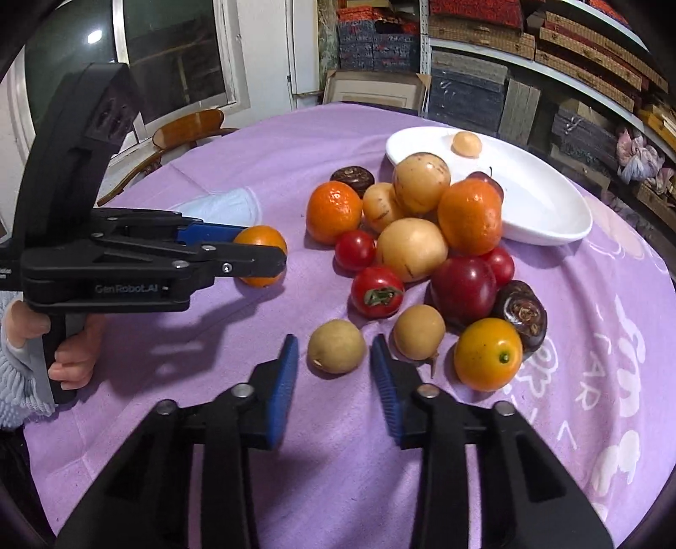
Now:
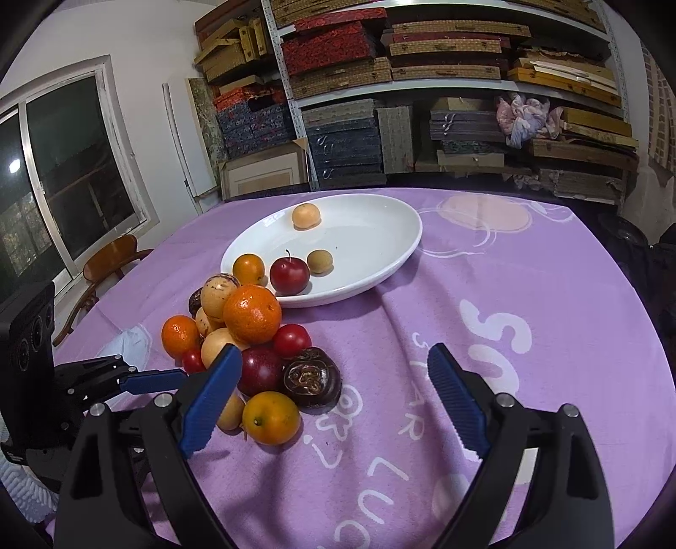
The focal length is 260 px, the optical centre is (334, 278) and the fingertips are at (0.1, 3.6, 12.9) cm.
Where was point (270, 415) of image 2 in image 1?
[515, 352]
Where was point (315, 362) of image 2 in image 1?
[532, 300]
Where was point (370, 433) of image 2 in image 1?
[562, 395]
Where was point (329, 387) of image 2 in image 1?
[541, 333]
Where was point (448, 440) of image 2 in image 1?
[615, 415]
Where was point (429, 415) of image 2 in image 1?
[605, 389]
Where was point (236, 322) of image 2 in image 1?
[472, 217]
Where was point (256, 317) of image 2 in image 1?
[489, 220]
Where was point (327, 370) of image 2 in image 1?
[540, 313]
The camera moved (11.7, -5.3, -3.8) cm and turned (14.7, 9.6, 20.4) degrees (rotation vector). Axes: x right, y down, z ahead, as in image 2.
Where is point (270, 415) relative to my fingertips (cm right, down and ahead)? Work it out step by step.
Same point in image 1: (515, 352)
Lens distortion: too large to triangulate
Depth by eye: about 13.7 cm
Right of the camera: about -3.8 cm
Down from the camera: about 8.3 cm
From the fingertips = (right, down, depth) - fingertips = (-3.8, 8.3, 13.7) - (0.1, 3.6, 12.9) = (-3.9, 4.7, 0.8) cm
Between the fingers? no
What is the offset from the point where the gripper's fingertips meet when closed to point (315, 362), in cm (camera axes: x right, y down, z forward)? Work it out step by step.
Same point in image 1: (532, 300)
Lens distortion: too large to triangulate
Depth by eye: about 18.0 cm
Right of the camera: about -1.3 cm
Down from the camera: about 6.1 cm
From the fingertips = (right, down, depth) - fingertips = (-1.3, 6.1, 18.0) - (0.1, 3.6, 12.9) = (-1.4, 2.5, 5.1) cm
Between the fingers? no
